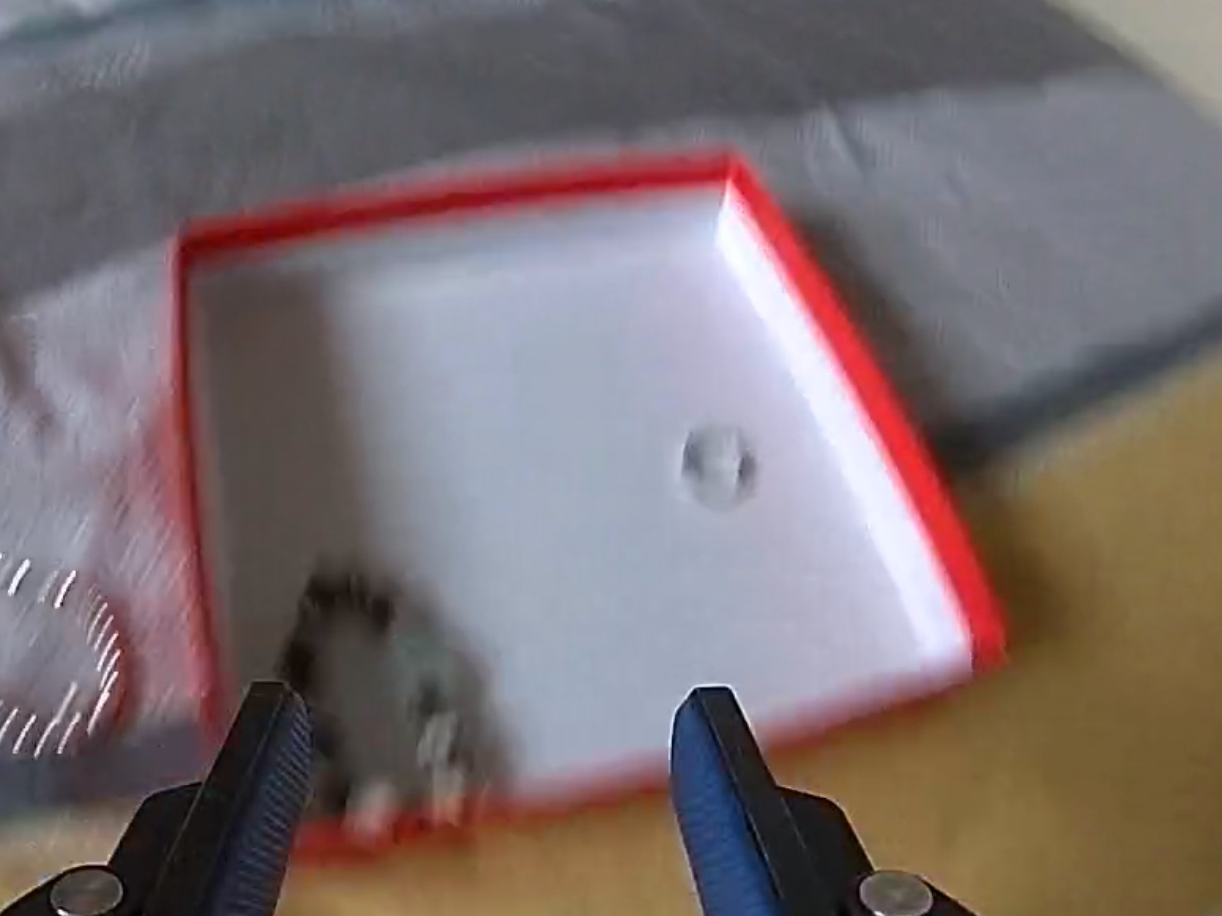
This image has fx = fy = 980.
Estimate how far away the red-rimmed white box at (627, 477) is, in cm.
29.5
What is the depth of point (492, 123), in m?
0.420
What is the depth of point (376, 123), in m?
0.416
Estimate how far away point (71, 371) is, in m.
0.318
